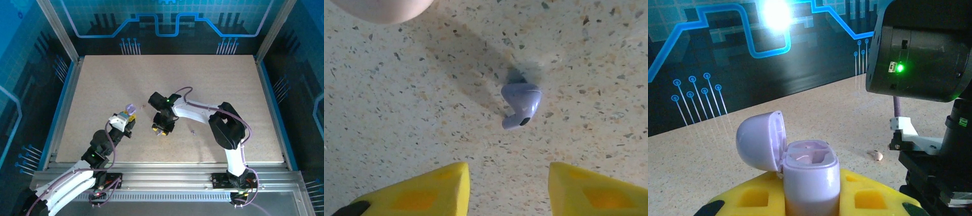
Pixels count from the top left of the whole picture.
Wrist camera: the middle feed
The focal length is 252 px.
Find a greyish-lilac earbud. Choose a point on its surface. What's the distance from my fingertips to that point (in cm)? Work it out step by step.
Where the fingertips would meet: pixel (508, 174), depth ≈ 9.3 cm
Greyish-lilac earbud: pixel (521, 105), depth ≈ 10.6 cm
Ahead = object depth - fingertip depth = 10.6 - 9.3 = 1.3 cm
Right of the fingertips ≈ 0.6 cm
Down from the fingertips ≈ -2.5 cm
Straight-line distance = √(ahead² + right² + down²) = √(1.3² + 0.6² + (-2.5)²) = 2.9 cm
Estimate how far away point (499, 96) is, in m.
0.119
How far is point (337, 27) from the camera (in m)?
0.117
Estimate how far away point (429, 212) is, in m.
0.058
